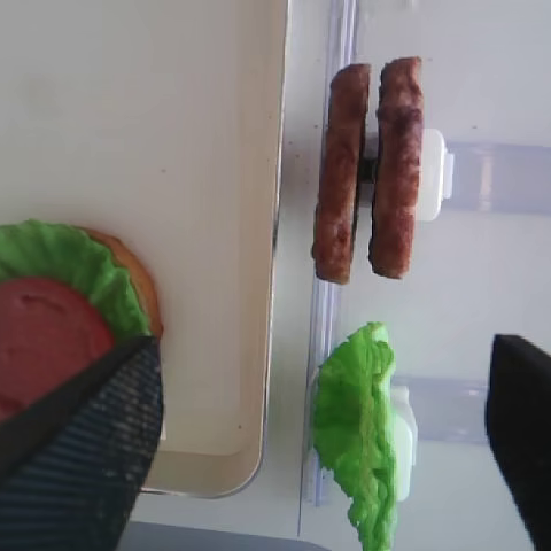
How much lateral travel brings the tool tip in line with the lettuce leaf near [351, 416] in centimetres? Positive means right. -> +1.5
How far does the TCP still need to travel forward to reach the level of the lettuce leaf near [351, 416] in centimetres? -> 13.5
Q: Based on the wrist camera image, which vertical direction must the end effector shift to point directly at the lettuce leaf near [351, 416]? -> down
